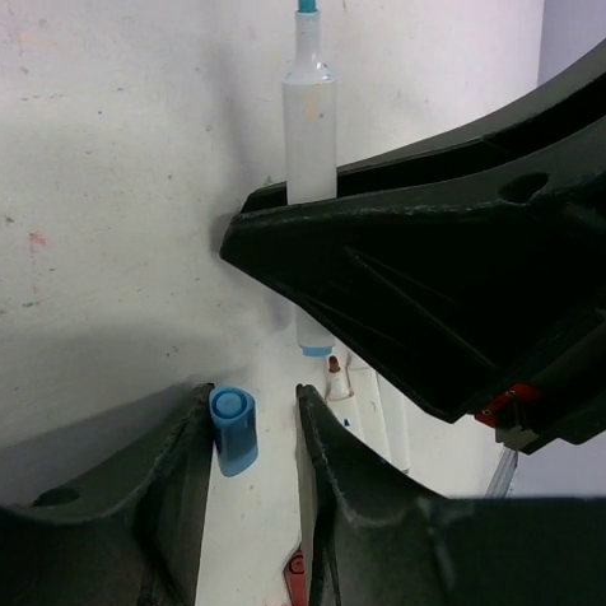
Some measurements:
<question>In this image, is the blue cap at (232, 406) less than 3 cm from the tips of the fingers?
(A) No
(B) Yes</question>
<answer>(B)</answer>
